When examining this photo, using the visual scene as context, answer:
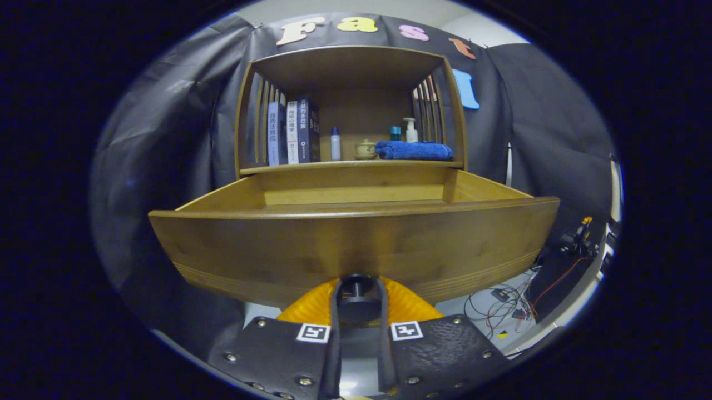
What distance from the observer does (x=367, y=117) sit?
2.153 feet

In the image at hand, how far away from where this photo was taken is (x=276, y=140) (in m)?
0.489

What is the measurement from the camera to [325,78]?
1.572 feet

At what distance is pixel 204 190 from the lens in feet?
1.746

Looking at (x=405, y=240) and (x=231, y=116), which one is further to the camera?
(x=231, y=116)

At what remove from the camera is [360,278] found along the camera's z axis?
0.134 m

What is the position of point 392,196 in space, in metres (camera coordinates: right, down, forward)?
(0.087, -0.031, 0.468)

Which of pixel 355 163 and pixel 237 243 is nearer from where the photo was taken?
pixel 237 243

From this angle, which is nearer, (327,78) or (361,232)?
(361,232)

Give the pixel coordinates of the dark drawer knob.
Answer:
(357, 289)

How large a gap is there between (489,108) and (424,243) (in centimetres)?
110.2

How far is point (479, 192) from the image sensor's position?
0.924ft

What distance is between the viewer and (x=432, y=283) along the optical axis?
15.1cm

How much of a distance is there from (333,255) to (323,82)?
70.3cm

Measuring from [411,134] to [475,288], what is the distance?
61.6cm

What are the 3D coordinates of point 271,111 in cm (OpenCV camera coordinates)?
(-28.0, -34.9, 45.4)

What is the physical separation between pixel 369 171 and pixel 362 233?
33.6 centimetres

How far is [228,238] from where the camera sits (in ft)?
0.414
